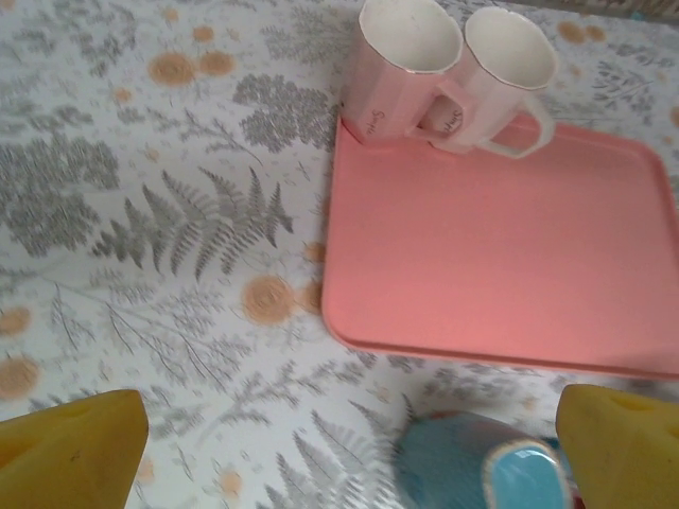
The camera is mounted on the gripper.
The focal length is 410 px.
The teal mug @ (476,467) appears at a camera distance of 22.3cm.
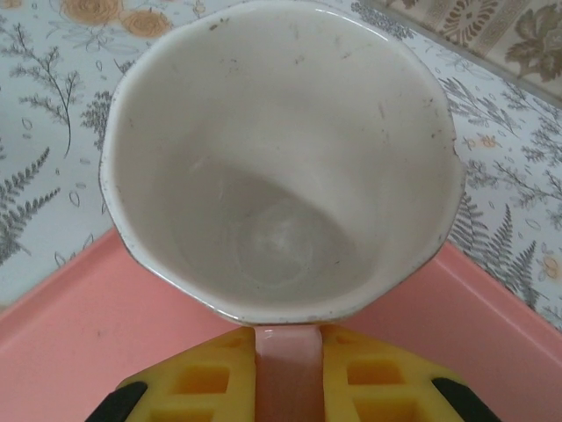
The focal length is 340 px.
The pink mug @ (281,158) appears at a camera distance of 12.9cm.
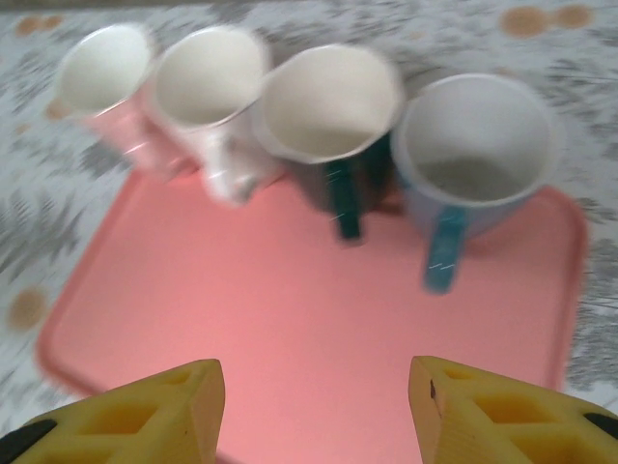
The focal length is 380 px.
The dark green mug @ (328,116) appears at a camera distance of 24.9cm.
